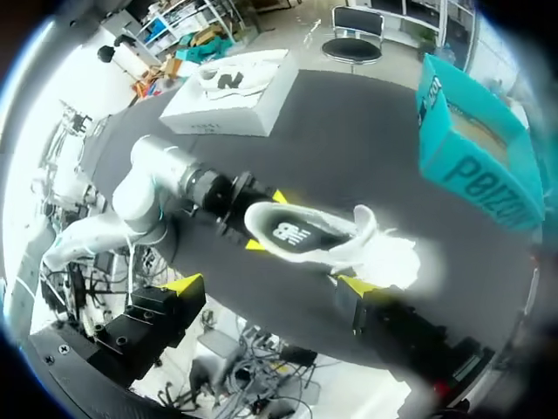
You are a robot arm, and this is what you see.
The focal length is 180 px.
- The spot at (226, 263) and the spot at (157, 264): how much farther off is the second one?
- 1.037 m
- At what distance from the camera does the spot at (209, 303) appear?
- 1.168 m
- I wonder if the spot at (344, 128) is further away from the camera than the spot at (218, 145). Return a boolean.
- false
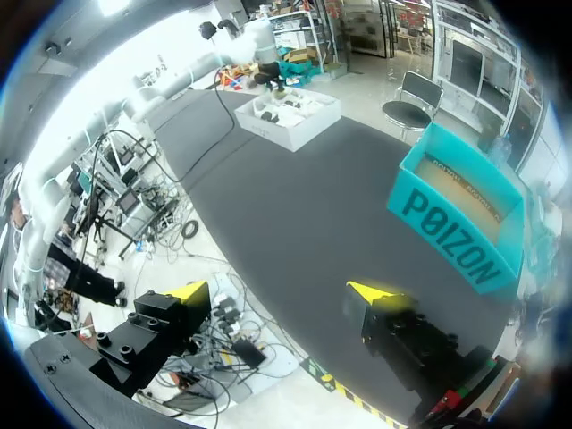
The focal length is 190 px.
- The spot at (293, 269) and the spot at (409, 148): how much farther off is the second one?
- 0.090 m
- At what distance from the camera does the spot at (163, 123) appear?
- 1.371 m
- I wonder if the spot at (413, 140) is further away from the camera than the spot at (173, 360). Return a boolean.
- true
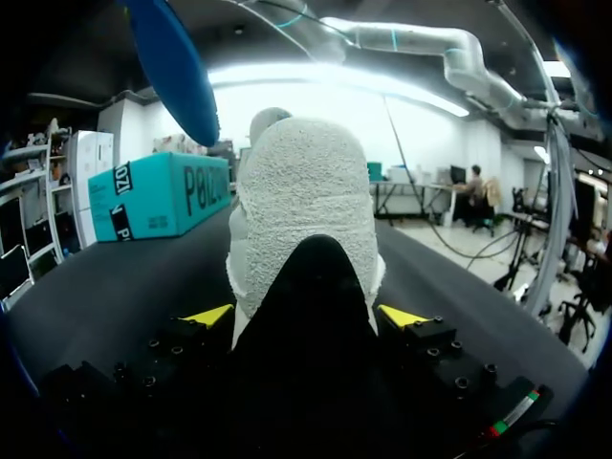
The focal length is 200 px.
- The spot at (272, 273) and the spot at (404, 237): how much farther off is the second one?
- 0.221 m
- At what distance from the camera does the spot at (210, 196) appear?
- 0.490 m
- I wonder if the spot at (322, 216) is further away from the camera than the spot at (420, 127). Return a boolean.
- false
